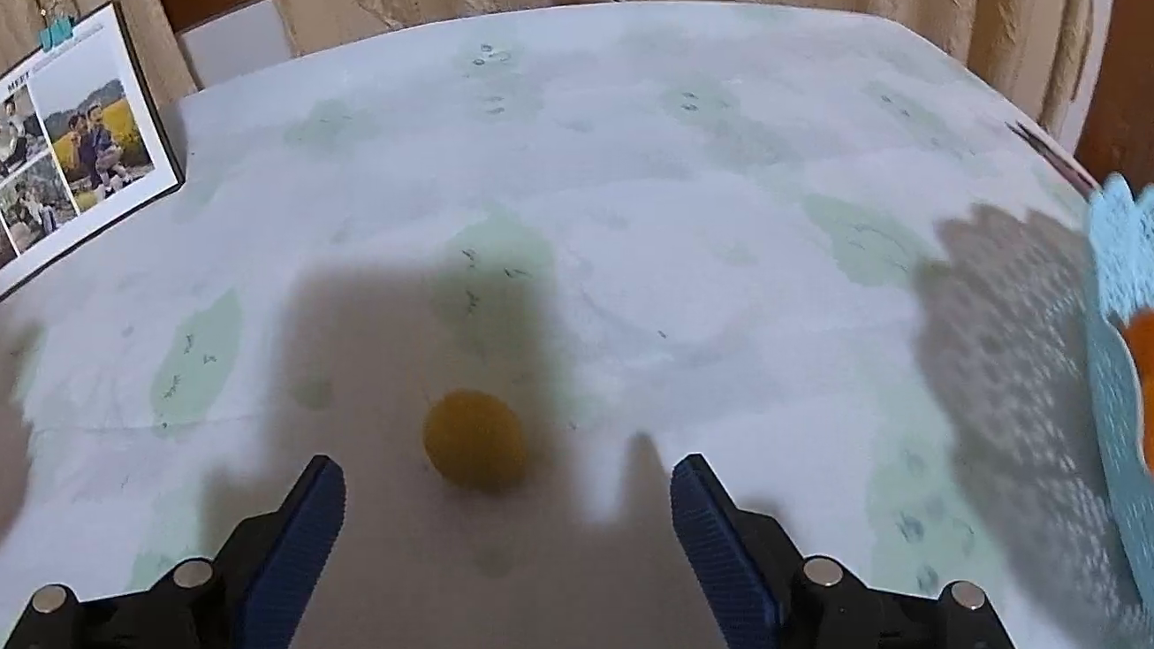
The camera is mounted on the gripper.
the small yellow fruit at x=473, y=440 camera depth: 5.1 inches
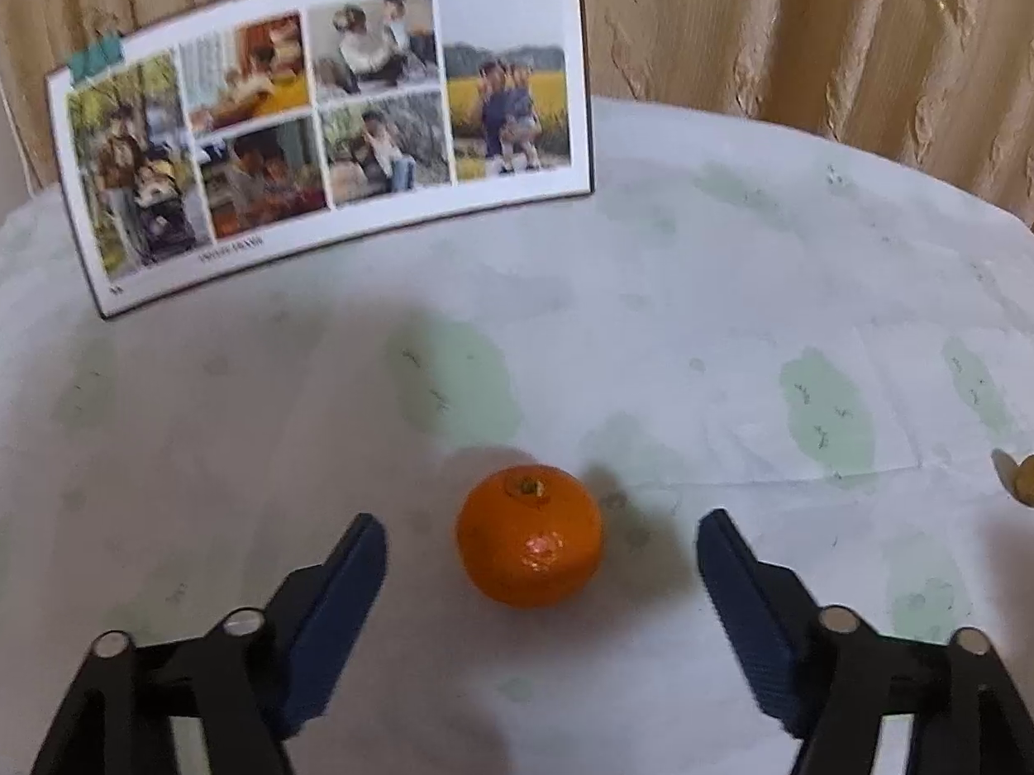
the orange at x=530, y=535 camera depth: 4.6 inches
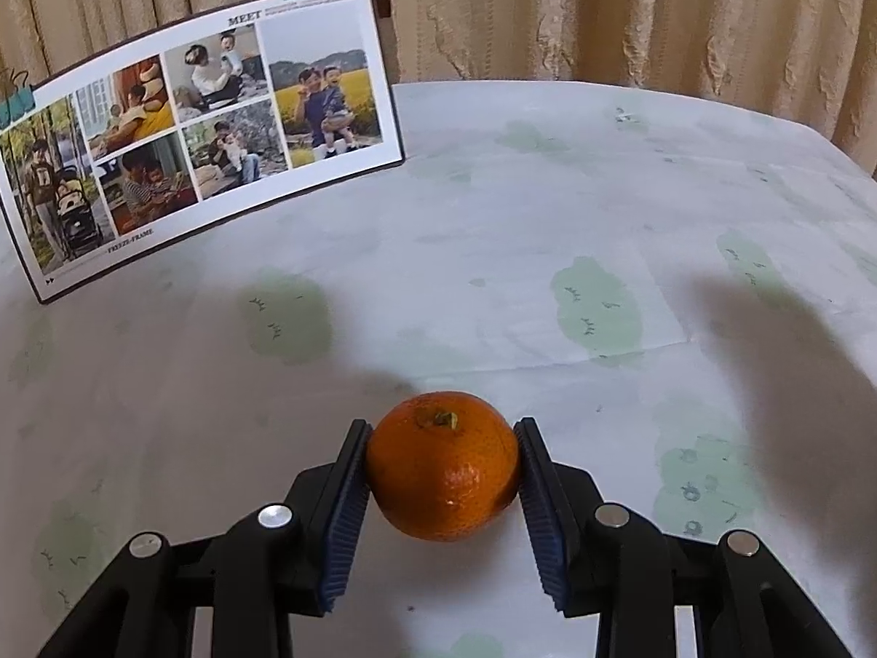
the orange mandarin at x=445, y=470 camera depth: 3.6 inches
